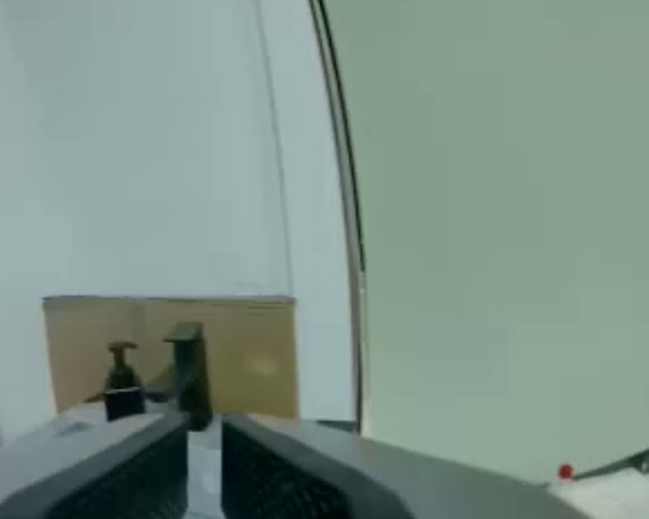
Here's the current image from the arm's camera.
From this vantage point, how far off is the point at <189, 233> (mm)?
601 mm
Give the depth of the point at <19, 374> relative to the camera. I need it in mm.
645 mm
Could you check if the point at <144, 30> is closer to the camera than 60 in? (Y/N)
Y
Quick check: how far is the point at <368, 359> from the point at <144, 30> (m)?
0.880 m
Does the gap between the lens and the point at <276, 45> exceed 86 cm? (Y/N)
N
